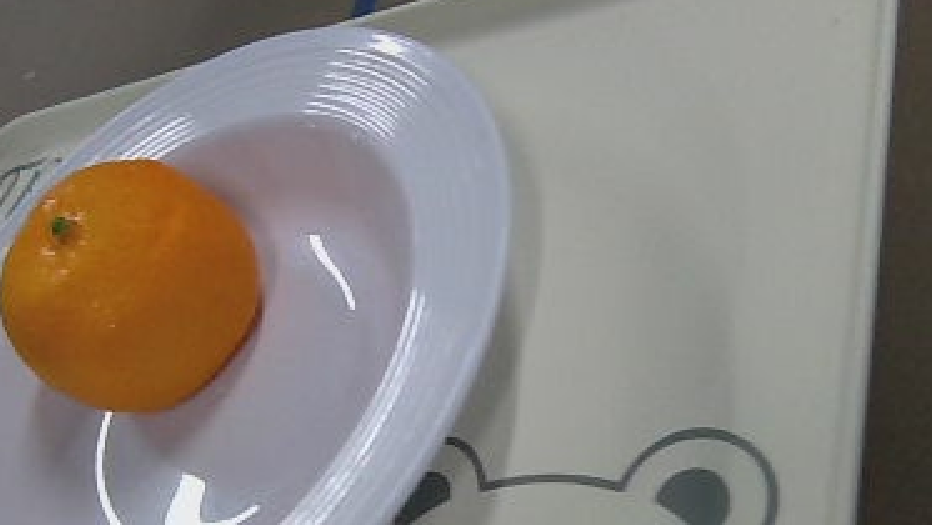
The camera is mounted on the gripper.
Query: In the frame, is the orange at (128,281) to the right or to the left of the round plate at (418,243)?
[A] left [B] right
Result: [A] left
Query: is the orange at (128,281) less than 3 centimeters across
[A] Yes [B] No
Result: [B] No
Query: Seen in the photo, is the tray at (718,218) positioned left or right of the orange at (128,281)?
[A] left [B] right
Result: [B] right
